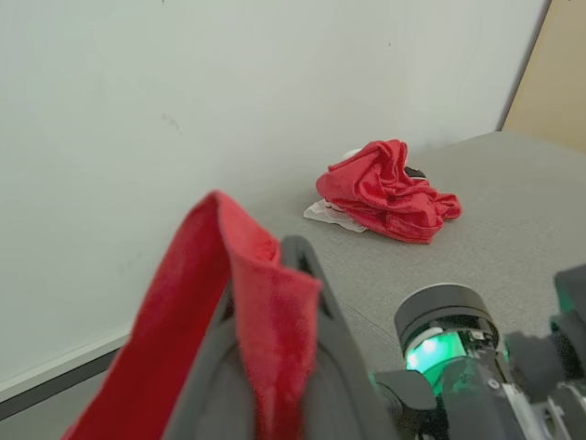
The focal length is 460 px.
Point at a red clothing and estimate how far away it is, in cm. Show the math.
Location: (390, 202)
Endpoints: (351, 157), (430, 239)
Apparent span = sqrt((430 - 351)^2 + (239 - 157)^2) = 114 px
Physical span ≈ 14.9 cm
Distance from the camera = focal length * physical span / apparent span = 460 * 14.9 / 114 = 60.1 cm
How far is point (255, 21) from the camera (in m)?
0.707
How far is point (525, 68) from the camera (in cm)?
148.8
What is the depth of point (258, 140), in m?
0.823
